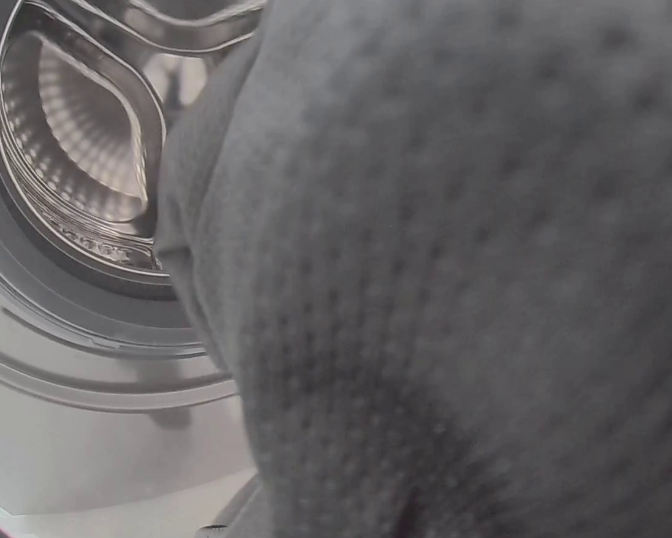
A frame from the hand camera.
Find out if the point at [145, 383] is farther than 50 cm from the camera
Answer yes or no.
no
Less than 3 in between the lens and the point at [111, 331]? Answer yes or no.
no
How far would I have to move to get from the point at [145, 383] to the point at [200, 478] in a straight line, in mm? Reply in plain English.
A straight line from the point at [145, 383] to the point at [200, 478] would be 227 mm long.
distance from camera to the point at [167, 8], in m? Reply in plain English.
The depth of the point at [167, 8] is 0.277 m.
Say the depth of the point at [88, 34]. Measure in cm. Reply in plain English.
The point at [88, 34] appears at a camera distance of 25.1 cm.
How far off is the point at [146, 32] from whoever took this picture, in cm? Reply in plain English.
In camera coordinates, the point at [146, 32] has a depth of 28.1 cm.
